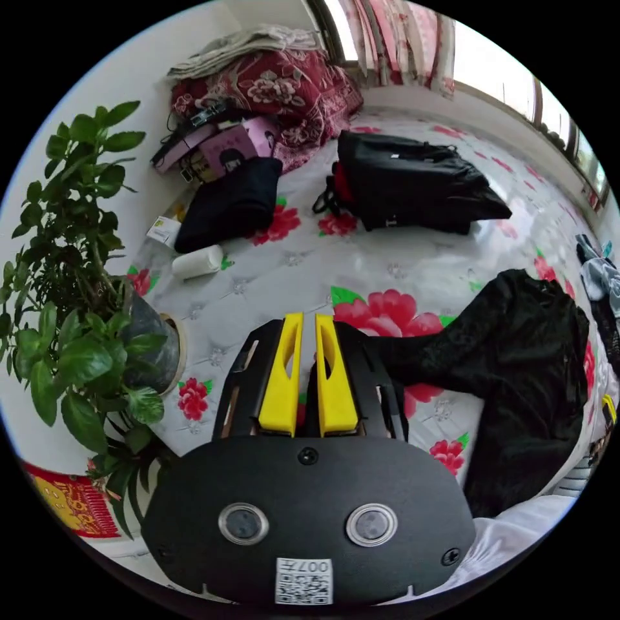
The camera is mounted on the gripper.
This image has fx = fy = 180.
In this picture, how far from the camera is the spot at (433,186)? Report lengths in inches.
9.1 in.

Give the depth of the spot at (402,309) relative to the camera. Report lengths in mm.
I'd say 267 mm.

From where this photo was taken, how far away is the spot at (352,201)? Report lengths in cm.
30.7 cm, roughly.

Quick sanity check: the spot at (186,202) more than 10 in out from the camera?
yes

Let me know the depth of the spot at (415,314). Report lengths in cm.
About 26.0 cm from the camera.

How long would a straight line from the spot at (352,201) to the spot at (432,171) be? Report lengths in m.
~0.164 m

